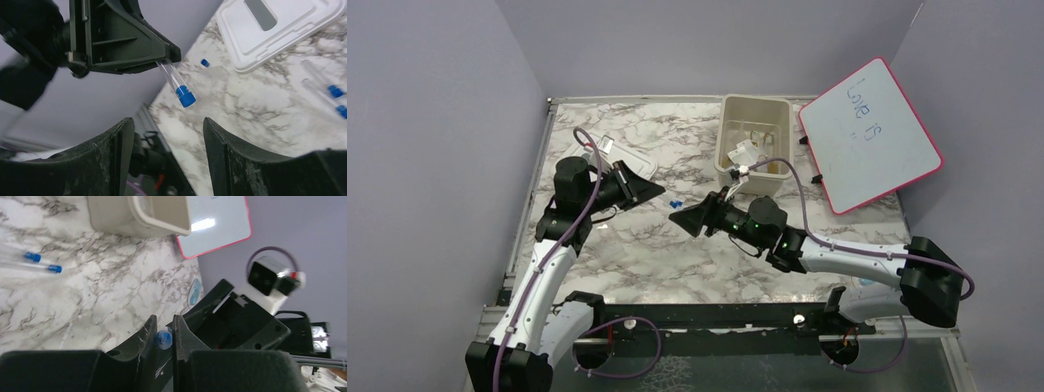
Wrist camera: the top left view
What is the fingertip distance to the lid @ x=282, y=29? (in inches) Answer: 13.6 inches
